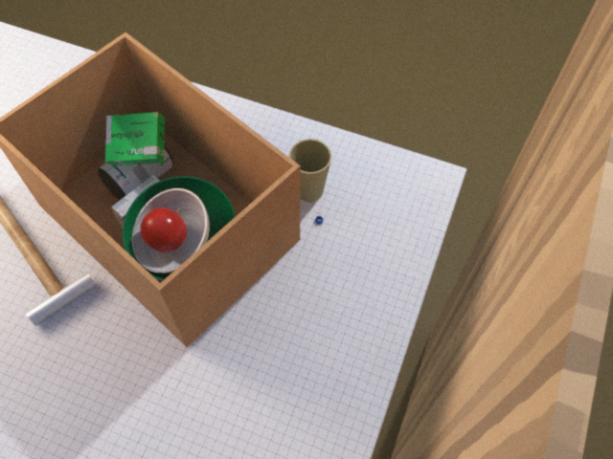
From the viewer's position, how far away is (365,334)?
1.02 m

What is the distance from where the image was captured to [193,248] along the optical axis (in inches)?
40.55

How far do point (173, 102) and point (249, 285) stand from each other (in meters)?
0.33

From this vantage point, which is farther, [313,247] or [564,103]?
[313,247]

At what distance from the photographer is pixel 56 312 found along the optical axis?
3.362ft

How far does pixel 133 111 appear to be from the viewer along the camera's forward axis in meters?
1.16

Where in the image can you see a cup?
(311, 162)

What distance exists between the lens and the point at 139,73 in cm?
109.4

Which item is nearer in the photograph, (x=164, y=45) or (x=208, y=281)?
(x=208, y=281)

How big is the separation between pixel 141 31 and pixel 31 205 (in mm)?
1490

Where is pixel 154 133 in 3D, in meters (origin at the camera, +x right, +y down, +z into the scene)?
(-0.244, -0.155, 1.045)

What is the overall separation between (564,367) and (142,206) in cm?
79.1

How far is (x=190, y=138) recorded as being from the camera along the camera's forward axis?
1.13 meters

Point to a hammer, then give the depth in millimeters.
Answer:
[42, 272], 1043 millimeters

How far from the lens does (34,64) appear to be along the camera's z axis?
4.244 ft

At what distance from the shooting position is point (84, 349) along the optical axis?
100.7cm

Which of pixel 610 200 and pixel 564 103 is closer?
pixel 610 200

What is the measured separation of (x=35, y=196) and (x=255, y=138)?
40.9 centimetres

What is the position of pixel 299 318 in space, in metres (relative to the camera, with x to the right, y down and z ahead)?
(-0.011, 0.143, 1.034)
